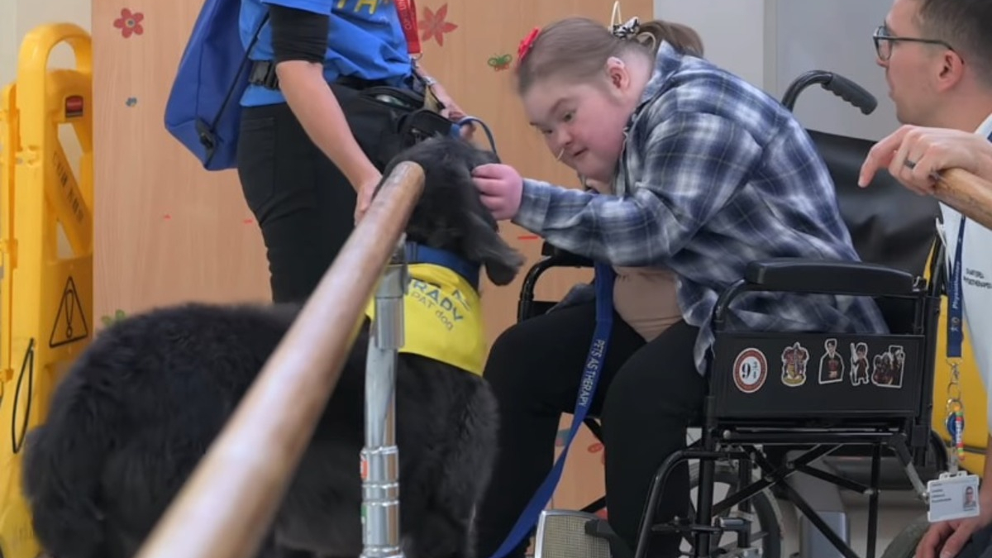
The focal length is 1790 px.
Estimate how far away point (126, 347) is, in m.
2.229
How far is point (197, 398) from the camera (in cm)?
223.2
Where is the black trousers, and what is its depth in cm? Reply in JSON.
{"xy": [308, 182], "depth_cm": 281.4}
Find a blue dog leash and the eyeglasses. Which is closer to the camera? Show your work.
Blue dog leash: at (582, 384), depth ~ 282.2 cm
Eyeglasses: at (889, 39), depth ~ 247.9 cm
Compare the depths: 247.9 < 282.2
Answer: eyeglasses
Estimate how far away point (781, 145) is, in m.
2.747
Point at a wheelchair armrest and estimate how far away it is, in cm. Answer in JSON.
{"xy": [827, 278], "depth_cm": 255.5}
